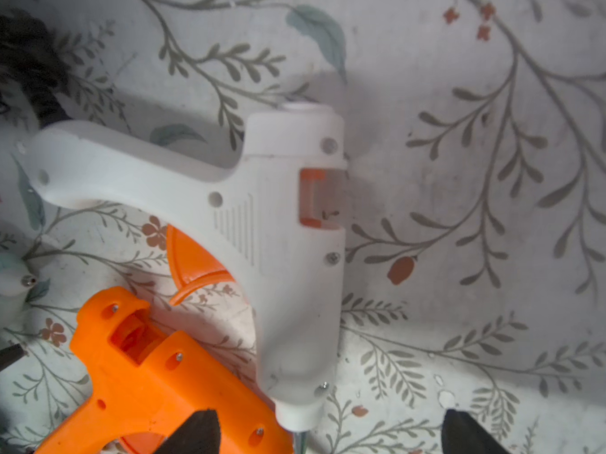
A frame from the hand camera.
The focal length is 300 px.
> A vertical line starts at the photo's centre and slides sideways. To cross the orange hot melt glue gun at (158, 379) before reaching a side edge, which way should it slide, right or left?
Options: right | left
left
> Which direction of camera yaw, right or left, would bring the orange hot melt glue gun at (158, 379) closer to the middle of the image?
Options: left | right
left
